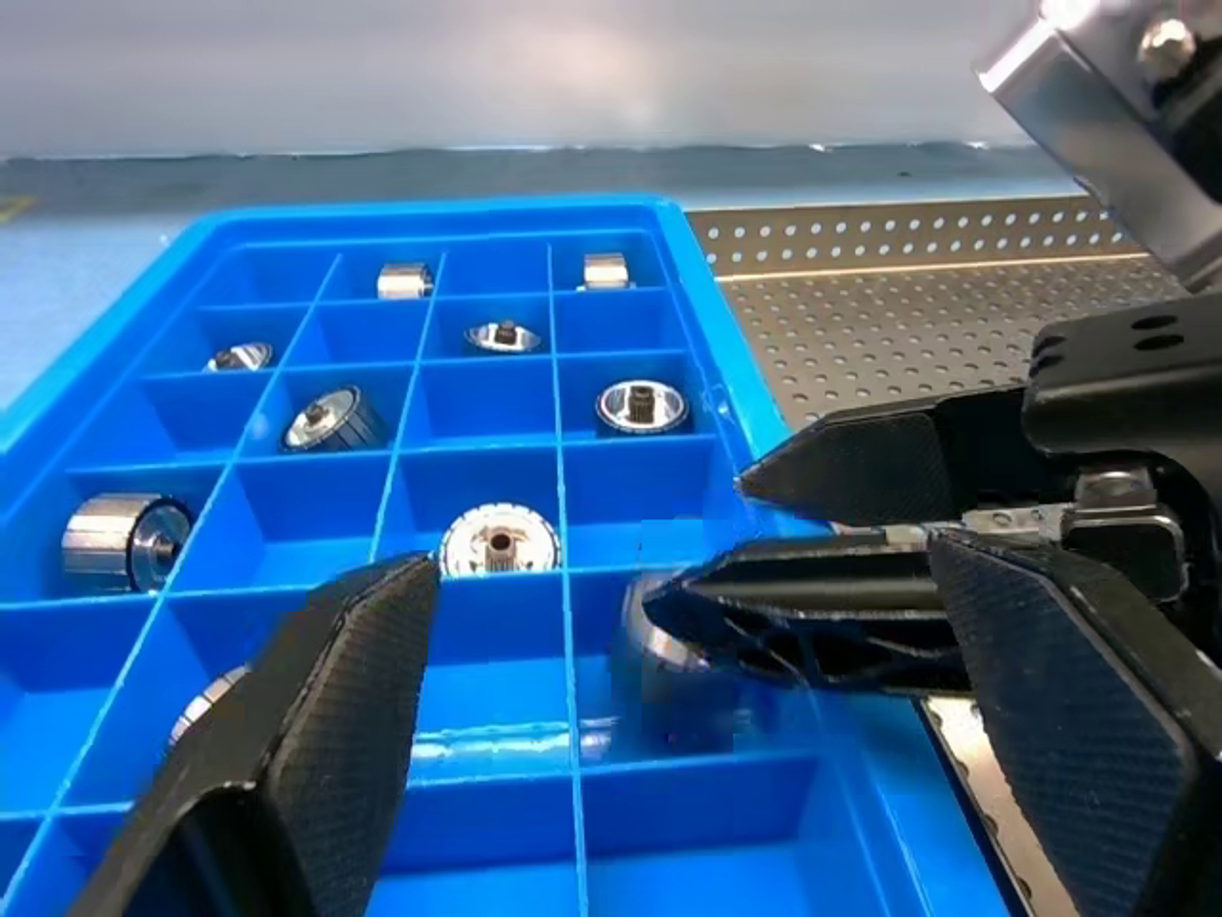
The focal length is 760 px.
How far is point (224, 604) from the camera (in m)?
0.19
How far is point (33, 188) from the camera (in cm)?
53.5
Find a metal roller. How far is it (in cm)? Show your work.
Pixel: (337, 421)
Opposite edges: (292, 420), (378, 417)
Span in pixels = √((378 − 292)² + (420 − 417)²) = 86 px
True span ≈ 2.9 cm
Distance from the camera = focal length × true span ÷ span in pixels = 760 × 2.9 ÷ 86 = 25.6 cm
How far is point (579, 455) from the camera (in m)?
0.23
